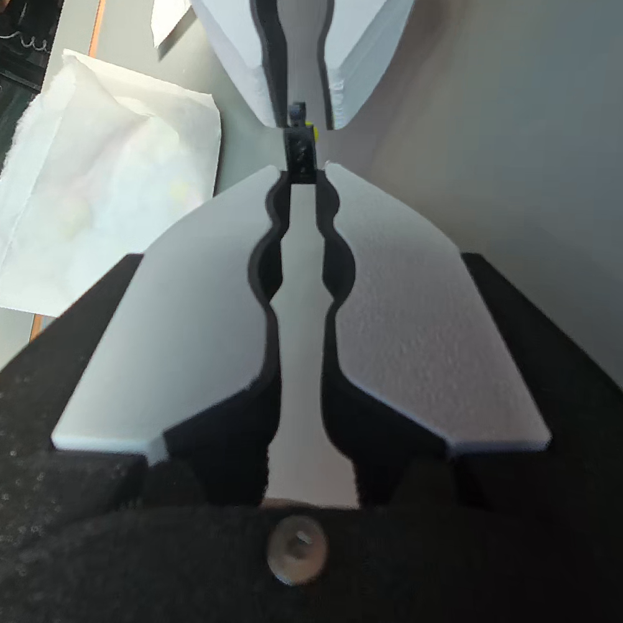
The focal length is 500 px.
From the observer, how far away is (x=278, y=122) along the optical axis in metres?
0.130

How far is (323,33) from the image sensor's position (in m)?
0.108

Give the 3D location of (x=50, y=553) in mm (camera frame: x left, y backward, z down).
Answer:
(26, -56, 23)

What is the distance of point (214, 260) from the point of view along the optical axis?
0.093 metres

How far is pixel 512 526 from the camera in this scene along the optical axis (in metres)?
0.058

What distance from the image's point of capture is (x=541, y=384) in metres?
0.075

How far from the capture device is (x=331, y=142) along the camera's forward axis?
0.191m

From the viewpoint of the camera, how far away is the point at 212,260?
3.68 inches

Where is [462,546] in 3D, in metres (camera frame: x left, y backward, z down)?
(-0.015, -0.057, 0.022)

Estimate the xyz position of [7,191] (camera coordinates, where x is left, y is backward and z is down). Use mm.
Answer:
(120, -189, -49)

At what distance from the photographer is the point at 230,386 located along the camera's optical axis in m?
0.074

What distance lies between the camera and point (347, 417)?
76mm
